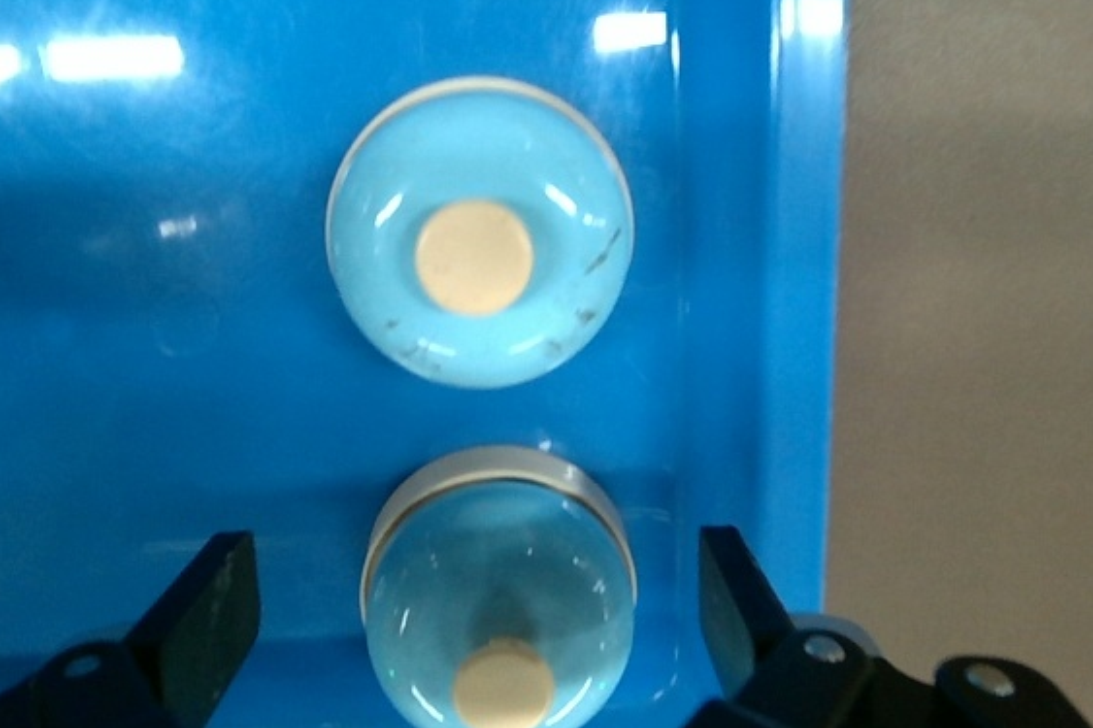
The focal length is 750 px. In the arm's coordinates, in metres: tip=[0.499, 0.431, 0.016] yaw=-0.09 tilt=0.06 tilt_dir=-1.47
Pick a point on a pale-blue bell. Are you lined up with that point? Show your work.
Pale-blue bell: at (497, 587)
Going straight down, the gripper lands at: (477, 542)
Gap right in the picture ~ 0.005 m
Gap up in the picture ~ -0.001 m
Picture right, in the arm's axes = (cos(yaw), sin(yaw)) = (cos(-0.09), sin(-0.09)) = (0.996, -0.090)
Picture up, in the arm's axes = (-sin(yaw), cos(yaw)) = (0.090, 0.996)
Move = gap right * picture right + gap up * picture up = 0.005 * (0.996, -0.090) + (-0.001) * (0.090, 0.996) = (0.005, -0.001) m
Goal = tip + move = (0.499, 0.431) + (0.005, -0.001) = (0.504, 0.430) m
Distance to move = sqrt(0.005**2 + (-0.001)**2) = 0.005 m
Lined up (within 0.02 m)? 0.005 < 0.02, so yes
